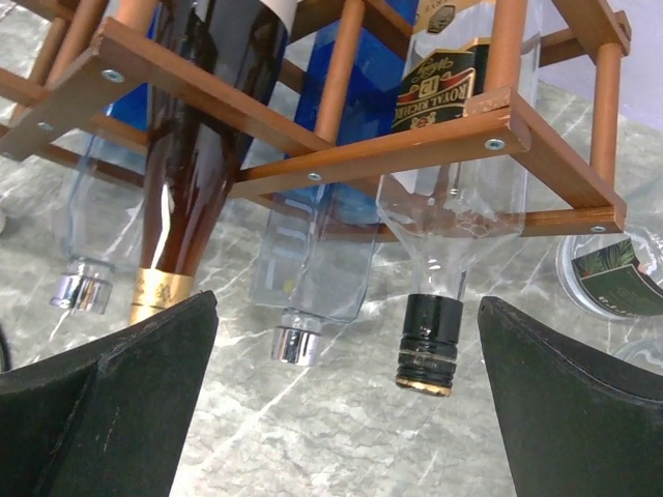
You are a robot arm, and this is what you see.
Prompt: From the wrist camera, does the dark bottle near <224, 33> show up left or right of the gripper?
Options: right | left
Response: left

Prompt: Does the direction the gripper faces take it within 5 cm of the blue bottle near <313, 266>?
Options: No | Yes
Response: No

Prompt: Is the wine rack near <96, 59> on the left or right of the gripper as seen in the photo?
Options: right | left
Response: left

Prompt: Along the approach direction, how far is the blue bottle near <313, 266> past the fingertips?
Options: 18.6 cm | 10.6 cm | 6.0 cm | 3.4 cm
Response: 10.6 cm

